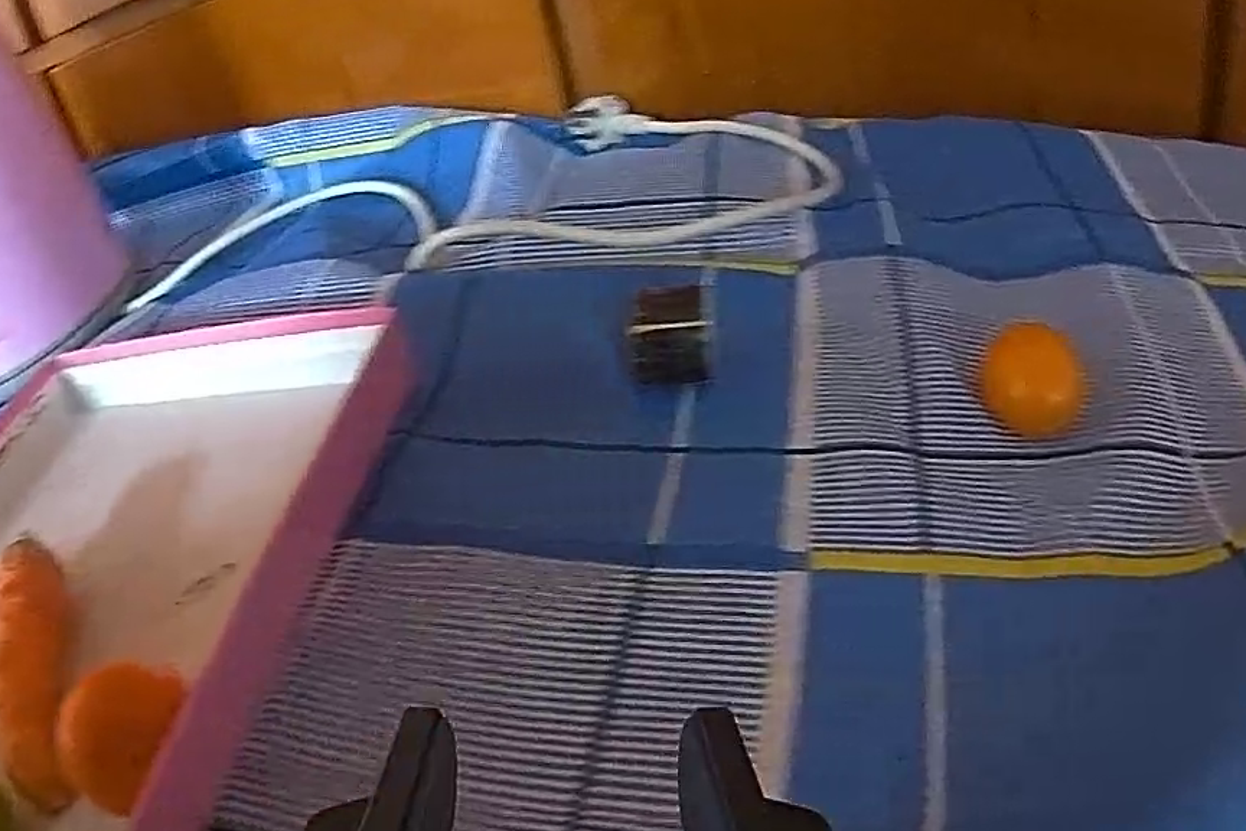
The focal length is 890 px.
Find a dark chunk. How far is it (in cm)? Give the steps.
Location: (668, 332)
Edges: (662, 287), (676, 387)
Apparent span = sqrt((676 - 662)^2 + (387 - 287)^2) = 101 px
Real span: about 3.4 cm
Distance from the camera = focal length * real span / apparent span = 890 * 3.4 / 101 = 30.0 cm
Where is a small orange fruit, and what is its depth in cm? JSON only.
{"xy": [1033, 380], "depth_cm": 24.1}
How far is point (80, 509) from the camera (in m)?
0.31
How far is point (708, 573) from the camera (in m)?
0.24
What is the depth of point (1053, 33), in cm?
38.6
